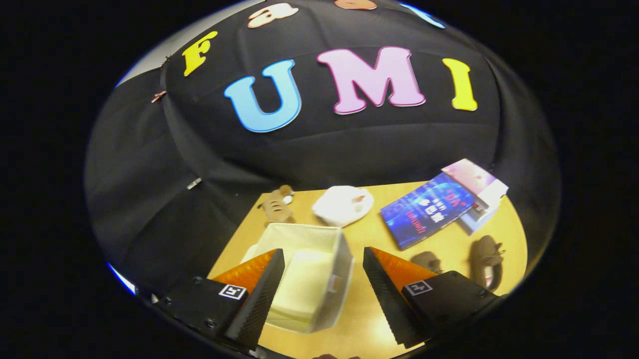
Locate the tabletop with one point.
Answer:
[364,319]

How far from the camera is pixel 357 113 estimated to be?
0.559 meters

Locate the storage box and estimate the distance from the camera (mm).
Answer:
[319, 279], 370 mm

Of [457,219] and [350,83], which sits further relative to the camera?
[350,83]

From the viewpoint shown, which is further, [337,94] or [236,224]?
[236,224]

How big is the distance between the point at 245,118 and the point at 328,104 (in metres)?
0.376

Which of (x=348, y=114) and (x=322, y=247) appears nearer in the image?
(x=322, y=247)

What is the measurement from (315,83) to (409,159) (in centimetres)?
53.3

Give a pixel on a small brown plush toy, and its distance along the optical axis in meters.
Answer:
(277, 206), 0.652 meters

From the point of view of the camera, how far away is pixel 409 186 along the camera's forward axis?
0.614 meters

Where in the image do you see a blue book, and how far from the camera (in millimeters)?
(427, 209), 401 millimeters

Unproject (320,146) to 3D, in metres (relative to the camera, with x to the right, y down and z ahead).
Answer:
(-0.014, -0.191, 0.674)

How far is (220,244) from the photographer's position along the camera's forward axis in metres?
0.847

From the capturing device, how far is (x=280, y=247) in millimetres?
412

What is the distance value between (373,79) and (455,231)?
0.656 m

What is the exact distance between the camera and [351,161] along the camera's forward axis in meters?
0.695

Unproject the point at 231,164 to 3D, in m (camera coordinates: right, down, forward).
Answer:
(-0.521, -0.143, 0.822)

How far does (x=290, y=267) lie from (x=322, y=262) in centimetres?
9.8

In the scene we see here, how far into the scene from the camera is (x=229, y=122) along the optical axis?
0.643m

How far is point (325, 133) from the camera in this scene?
63.1cm

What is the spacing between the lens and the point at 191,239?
2.138ft
